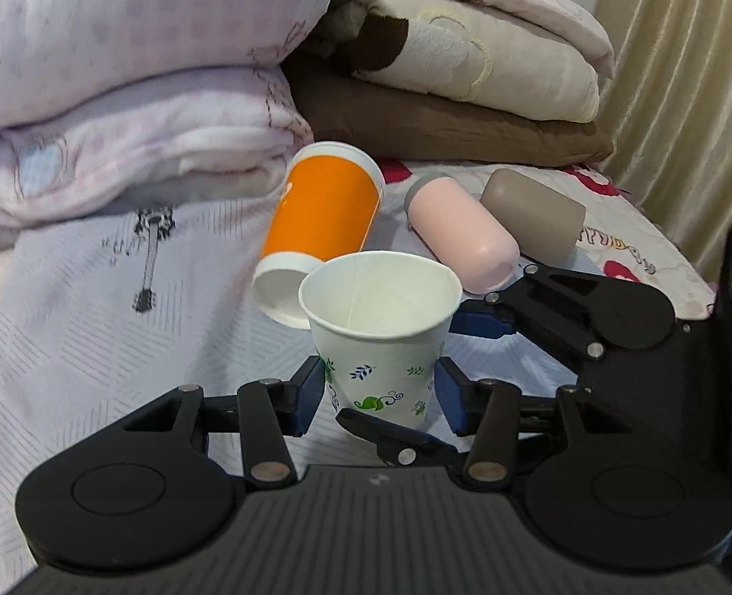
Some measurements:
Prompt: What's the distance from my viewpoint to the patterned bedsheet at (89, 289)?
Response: about 0.235 m

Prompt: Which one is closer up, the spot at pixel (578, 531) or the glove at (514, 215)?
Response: I can't answer that: there isn't a glove in the photo.

